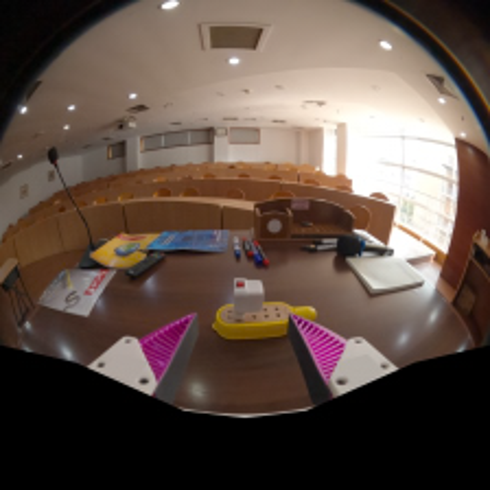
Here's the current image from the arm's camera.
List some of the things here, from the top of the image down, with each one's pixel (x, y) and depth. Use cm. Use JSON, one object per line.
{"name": "wooden desk organizer", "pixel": [283, 217], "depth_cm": 65.9}
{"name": "blue booklet", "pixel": [202, 239], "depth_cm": 69.5}
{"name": "black gooseneck microphone", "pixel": [346, 246], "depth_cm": 57.3}
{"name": "yellow booklet", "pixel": [123, 250], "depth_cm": 58.7}
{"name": "black remote control", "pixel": [152, 259], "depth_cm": 52.2}
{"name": "black gooseneck microphone", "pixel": [86, 261], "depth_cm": 48.9}
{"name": "white notebook", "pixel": [381, 274], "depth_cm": 45.2}
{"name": "yellow power strip", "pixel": [272, 320], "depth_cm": 30.2}

